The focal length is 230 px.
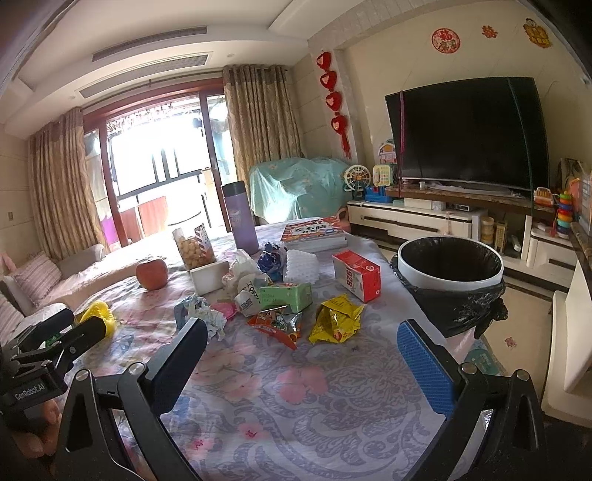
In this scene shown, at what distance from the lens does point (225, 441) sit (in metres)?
0.14

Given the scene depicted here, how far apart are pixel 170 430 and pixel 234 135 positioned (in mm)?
2494

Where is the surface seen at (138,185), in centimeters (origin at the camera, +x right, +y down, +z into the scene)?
(-236.6, -100.3, 261.0)

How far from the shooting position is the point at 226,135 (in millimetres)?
2268

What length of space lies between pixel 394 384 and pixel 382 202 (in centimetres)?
166.6

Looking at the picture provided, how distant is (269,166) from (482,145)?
1926 millimetres

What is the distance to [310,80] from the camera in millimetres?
2068

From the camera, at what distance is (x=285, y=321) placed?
263 millimetres

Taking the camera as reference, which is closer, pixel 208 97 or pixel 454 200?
pixel 454 200

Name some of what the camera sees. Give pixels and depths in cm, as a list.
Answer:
- table [296, 407]: 16.7 cm
- bin [449, 264]: 37.9 cm

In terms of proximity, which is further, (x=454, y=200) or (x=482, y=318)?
(x=454, y=200)

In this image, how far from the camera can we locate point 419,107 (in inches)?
47.44

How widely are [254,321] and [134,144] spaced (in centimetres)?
355.3

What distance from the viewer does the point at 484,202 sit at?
914 mm

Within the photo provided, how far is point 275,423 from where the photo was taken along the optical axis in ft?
0.50

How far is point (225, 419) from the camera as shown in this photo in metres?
0.16

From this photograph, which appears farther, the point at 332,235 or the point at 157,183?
the point at 157,183

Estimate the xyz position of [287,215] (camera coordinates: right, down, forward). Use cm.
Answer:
(-10.7, -31.6, 186.6)
